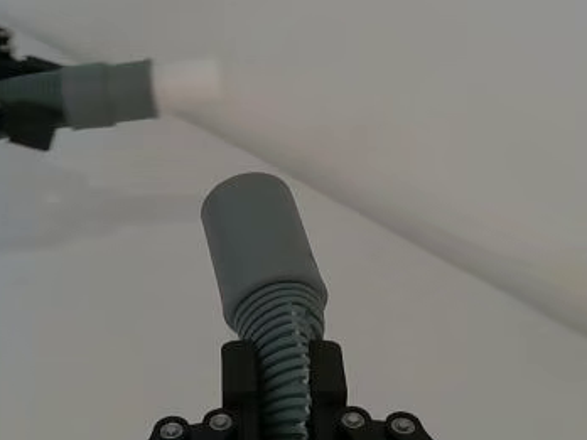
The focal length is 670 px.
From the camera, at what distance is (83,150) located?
433 millimetres

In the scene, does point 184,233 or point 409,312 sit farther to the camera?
point 184,233

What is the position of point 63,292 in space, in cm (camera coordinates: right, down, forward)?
(-11.2, 3.5, 31.5)

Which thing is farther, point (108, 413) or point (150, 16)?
point (150, 16)

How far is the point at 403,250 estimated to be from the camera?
0.36 metres

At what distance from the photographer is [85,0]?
0.51 m

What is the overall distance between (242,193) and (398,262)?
17.7cm

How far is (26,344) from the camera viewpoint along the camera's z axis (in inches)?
11.17

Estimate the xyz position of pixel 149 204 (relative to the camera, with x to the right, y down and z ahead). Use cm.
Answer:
(-8.4, -0.9, 38.3)

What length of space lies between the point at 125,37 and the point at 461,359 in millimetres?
344

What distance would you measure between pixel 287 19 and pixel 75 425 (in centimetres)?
25.0

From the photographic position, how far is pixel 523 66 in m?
0.30

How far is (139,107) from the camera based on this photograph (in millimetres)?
263

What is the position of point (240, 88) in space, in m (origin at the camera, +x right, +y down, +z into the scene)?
(-0.035, -0.084, 0.435)

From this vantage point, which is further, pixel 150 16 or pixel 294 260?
pixel 150 16

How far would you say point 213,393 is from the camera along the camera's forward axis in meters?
0.27

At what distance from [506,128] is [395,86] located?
6.4 cm

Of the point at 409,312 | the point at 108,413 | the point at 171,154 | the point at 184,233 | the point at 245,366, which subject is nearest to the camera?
the point at 245,366

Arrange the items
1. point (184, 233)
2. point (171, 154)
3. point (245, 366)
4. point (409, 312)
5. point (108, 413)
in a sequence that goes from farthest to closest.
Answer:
point (171, 154) > point (184, 233) > point (409, 312) > point (108, 413) > point (245, 366)

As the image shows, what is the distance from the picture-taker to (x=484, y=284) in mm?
339

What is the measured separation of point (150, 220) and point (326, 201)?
103 millimetres

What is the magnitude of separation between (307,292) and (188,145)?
0.961ft

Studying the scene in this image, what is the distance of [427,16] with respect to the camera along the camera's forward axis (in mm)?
326
